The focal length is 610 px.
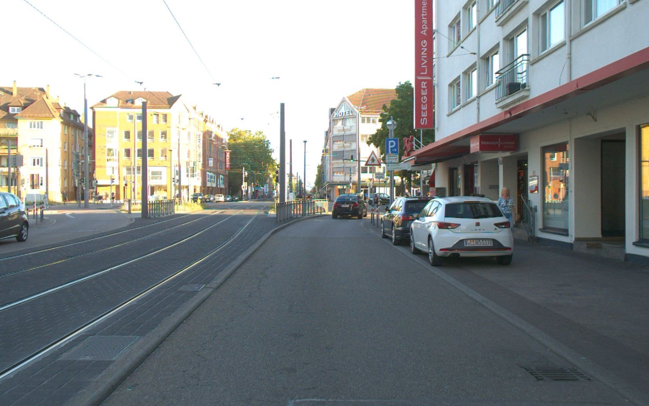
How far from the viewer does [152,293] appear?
8.96m

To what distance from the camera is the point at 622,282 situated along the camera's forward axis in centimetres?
1024

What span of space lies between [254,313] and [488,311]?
314 cm

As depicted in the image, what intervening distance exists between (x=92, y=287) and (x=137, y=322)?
303cm

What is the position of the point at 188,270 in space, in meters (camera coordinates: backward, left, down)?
(-11.77, 2.60, 1.23)

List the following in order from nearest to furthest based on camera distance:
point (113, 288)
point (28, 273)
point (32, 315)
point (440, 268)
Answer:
point (32, 315) → point (113, 288) → point (28, 273) → point (440, 268)

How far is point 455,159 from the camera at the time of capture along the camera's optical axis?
29.3 m

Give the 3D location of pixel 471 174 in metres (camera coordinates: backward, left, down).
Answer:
(-27.88, -6.72, -1.25)

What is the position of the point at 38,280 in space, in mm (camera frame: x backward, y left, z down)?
(-10272, 4775, 1233)

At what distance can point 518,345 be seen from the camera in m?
6.39

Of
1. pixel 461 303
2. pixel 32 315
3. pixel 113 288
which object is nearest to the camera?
pixel 32 315

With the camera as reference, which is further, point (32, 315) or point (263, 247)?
point (263, 247)

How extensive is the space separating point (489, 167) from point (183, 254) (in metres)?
14.5

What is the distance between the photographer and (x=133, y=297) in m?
8.75

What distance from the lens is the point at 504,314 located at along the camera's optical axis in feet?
26.2

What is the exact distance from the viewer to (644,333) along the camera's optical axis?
6682 millimetres

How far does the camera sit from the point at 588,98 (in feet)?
43.2

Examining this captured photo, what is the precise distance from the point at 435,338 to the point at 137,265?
26.1ft

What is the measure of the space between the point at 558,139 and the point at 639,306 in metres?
9.49

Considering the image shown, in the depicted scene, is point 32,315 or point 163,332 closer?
point 163,332

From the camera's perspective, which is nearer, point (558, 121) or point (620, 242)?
point (620, 242)

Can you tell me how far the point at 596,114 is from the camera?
14.7 metres

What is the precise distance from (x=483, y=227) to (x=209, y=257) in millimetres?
6155
